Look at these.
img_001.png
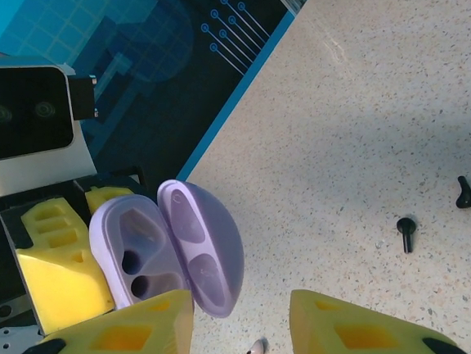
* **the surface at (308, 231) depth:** 38 centimeters.
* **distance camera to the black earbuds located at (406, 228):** 29 centimeters.
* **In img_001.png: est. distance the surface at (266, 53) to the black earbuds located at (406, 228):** 57 centimeters.
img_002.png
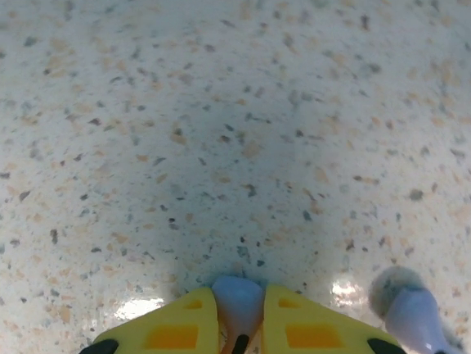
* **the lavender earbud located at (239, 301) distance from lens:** 8 centimeters.
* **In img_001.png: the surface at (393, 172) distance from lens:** 33 centimeters.
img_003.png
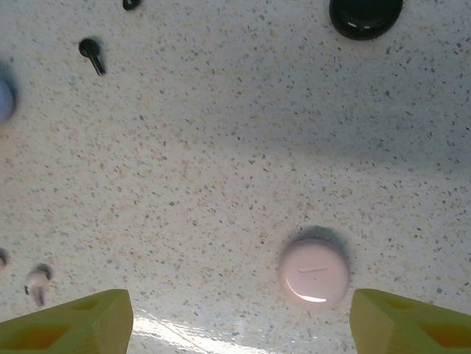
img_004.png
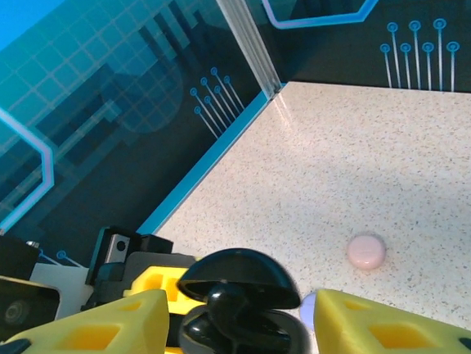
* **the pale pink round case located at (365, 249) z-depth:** 43 centimeters.
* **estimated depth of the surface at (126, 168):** 69 centimeters.
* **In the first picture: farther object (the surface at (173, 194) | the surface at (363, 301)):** The surface at (363, 301).
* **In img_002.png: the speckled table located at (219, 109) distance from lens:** 9 centimeters.
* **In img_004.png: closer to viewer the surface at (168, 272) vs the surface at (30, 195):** The surface at (168, 272).
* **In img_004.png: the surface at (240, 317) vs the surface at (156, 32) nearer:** The surface at (240, 317).
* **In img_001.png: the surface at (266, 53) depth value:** 74 centimeters.
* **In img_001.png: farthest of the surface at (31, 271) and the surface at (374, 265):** The surface at (374, 265).
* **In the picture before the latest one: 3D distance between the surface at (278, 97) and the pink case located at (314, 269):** 13 centimeters.
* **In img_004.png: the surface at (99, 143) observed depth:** 64 centimeters.
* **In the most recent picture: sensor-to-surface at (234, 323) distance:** 10 centimeters.
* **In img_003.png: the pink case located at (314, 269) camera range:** 21 centimeters.
